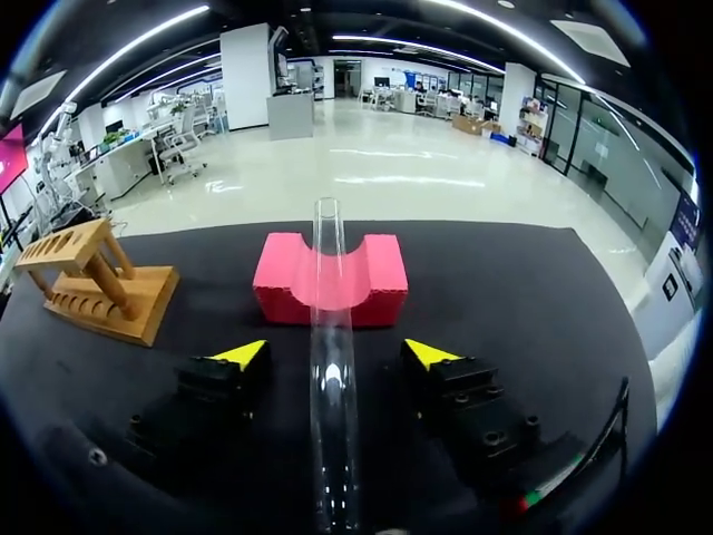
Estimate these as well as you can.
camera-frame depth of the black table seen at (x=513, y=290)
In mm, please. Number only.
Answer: 162
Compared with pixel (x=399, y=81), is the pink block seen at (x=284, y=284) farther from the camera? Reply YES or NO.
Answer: NO.
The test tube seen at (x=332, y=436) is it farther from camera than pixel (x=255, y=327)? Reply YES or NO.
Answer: NO.
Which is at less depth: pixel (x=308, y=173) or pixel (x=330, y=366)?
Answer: pixel (x=330, y=366)
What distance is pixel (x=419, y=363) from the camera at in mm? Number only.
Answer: 85
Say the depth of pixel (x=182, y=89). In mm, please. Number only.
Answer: 3650
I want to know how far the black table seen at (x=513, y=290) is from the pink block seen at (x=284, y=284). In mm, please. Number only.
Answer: 181
